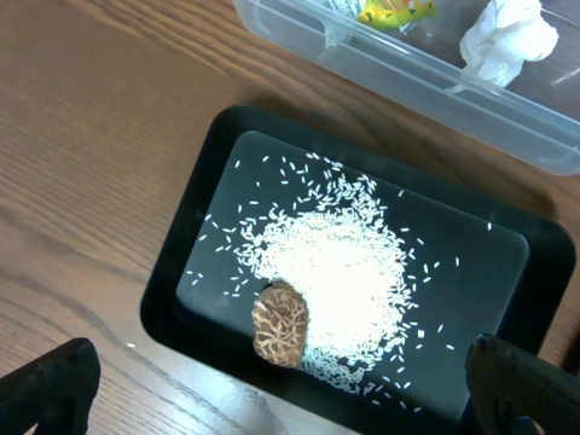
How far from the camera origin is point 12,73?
0.344 metres

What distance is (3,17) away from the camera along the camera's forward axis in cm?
34.7

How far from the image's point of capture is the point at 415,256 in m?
0.309

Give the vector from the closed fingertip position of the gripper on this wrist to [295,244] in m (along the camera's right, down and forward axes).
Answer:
(0.007, -0.012, 0.221)

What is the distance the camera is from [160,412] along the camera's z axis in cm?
32.5

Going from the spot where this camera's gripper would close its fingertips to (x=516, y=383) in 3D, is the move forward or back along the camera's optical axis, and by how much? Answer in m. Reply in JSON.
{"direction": "back", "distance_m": 0.019}

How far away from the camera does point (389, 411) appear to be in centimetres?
30.8

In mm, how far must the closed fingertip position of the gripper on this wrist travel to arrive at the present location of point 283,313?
204

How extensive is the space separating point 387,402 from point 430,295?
9.2 cm

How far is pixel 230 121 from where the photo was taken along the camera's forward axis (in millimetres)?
298

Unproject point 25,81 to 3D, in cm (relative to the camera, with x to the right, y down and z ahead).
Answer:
(-23.6, -12.2, 34.3)

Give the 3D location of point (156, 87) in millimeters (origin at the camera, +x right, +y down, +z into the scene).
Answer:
(-115, -111, 334)

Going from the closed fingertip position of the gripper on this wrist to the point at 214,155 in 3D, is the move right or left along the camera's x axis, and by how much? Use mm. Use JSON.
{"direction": "left", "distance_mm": 57}

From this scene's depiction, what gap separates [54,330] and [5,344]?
0.049 m

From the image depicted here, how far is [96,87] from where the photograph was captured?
338 mm

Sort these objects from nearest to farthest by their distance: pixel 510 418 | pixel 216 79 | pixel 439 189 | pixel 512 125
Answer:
pixel 510 418, pixel 512 125, pixel 439 189, pixel 216 79

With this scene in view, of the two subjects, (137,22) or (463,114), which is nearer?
(463,114)

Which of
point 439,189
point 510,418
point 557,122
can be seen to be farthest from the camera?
point 439,189

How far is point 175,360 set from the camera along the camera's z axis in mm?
326

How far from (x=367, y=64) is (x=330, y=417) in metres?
0.255

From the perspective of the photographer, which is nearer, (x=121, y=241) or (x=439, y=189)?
(x=439, y=189)

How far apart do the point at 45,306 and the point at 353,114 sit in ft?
1.020

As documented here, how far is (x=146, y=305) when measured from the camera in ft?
0.956

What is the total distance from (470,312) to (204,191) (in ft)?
0.752

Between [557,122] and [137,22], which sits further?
[137,22]

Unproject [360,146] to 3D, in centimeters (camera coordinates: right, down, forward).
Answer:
(5.3, -5.3, 29.8)

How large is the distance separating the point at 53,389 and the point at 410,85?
0.855 ft
